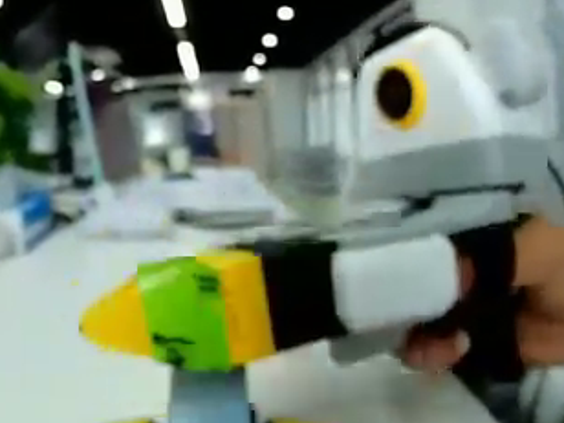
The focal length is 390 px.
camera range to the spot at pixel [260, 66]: 602.5 centimetres
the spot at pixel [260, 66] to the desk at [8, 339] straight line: 632.8 centimetres
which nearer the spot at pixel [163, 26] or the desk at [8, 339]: The desk at [8, 339]
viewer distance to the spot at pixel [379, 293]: 8.8 centimetres
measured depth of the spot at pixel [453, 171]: 13.2 centimetres
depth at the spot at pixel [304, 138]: 621.7 centimetres
